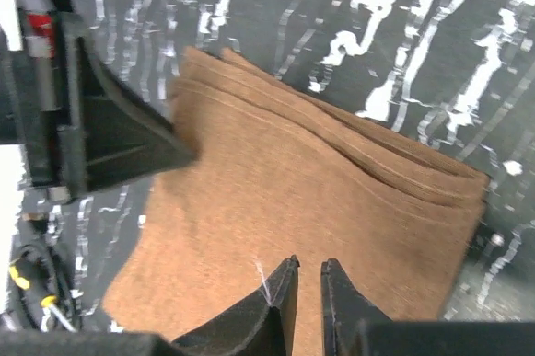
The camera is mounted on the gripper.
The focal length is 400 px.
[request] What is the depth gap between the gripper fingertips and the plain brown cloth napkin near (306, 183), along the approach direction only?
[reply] 10.1 centimetres forward.
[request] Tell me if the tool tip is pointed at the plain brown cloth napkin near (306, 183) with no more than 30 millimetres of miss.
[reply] no
